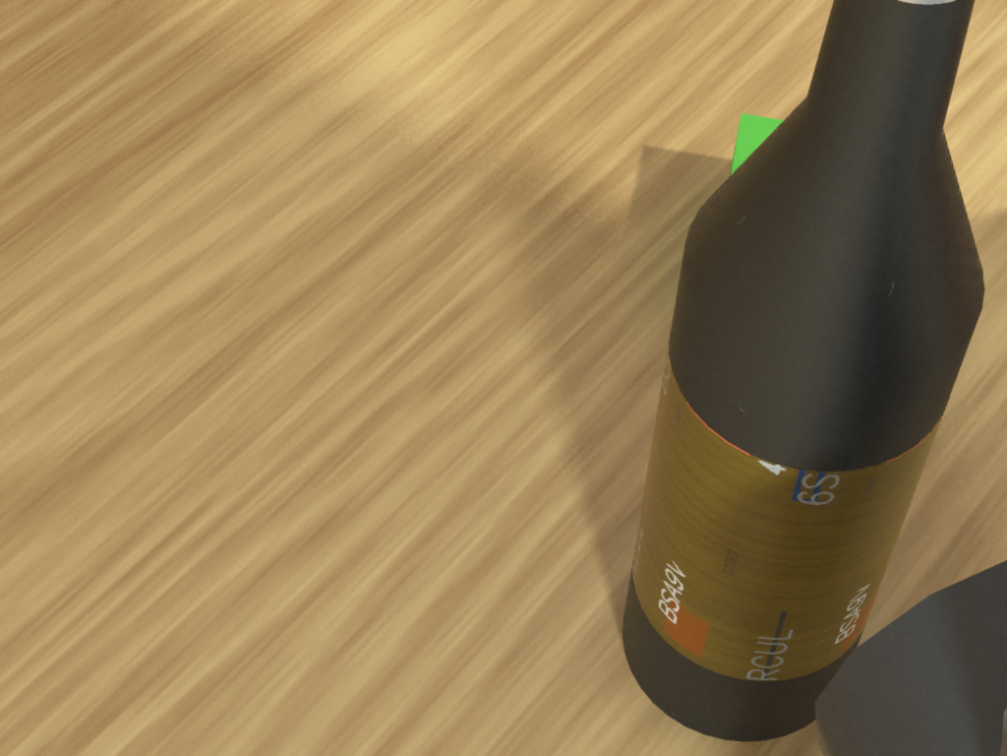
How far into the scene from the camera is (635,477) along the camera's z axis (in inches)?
25.45

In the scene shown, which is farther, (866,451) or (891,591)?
(891,591)

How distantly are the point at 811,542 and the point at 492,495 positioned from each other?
6.75 inches

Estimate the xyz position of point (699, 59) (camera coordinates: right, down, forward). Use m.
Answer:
(0.084, -0.137, 0.783)

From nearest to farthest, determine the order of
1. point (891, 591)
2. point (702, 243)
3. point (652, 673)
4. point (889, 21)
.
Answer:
point (889, 21), point (702, 243), point (652, 673), point (891, 591)

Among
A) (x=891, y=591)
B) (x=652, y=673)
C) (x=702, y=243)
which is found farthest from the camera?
(x=891, y=591)

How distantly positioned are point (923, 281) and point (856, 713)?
10.2 centimetres

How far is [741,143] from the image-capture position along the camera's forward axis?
69.6cm

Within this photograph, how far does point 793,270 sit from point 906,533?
234mm

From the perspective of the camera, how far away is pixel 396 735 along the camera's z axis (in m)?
0.581

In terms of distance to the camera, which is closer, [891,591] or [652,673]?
[652,673]

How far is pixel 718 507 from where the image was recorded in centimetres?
49.3

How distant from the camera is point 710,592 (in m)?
0.524

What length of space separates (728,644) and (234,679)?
0.164 metres

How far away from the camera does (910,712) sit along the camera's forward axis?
1.277 feet

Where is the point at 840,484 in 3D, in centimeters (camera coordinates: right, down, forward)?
(8.7, 2.8, 47.1)

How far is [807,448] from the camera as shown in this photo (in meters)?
0.459

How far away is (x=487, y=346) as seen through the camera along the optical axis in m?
0.681

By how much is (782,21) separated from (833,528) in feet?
1.217

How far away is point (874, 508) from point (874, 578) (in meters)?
0.049

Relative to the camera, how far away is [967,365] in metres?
0.683

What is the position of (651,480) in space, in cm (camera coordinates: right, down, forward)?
(4.3, 3.0, 52.9)
